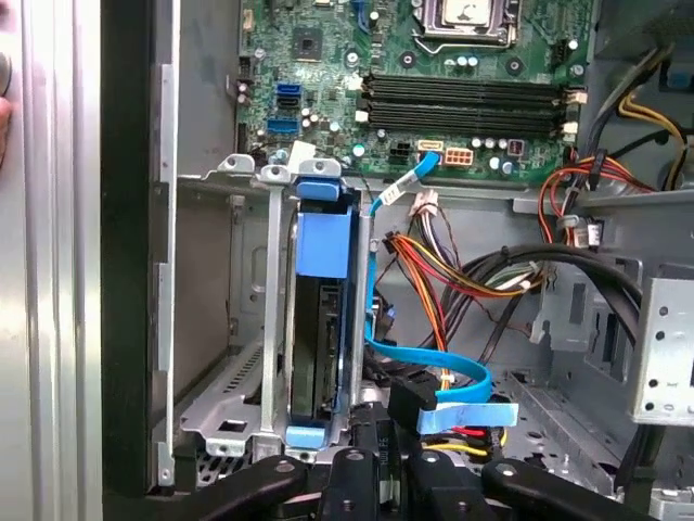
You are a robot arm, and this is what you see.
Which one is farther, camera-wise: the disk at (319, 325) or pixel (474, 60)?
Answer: pixel (474, 60)
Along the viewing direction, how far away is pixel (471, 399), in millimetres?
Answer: approx. 151 millimeters
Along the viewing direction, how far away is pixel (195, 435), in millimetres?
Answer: approx. 190 millimeters
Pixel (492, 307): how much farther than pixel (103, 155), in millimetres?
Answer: approx. 172 millimeters
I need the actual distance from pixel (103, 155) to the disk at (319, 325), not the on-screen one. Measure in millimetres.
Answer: approx. 110 millimeters
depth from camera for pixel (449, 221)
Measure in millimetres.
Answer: approx. 331 millimeters
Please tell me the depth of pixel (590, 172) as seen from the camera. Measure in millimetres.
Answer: approx. 273 millimeters
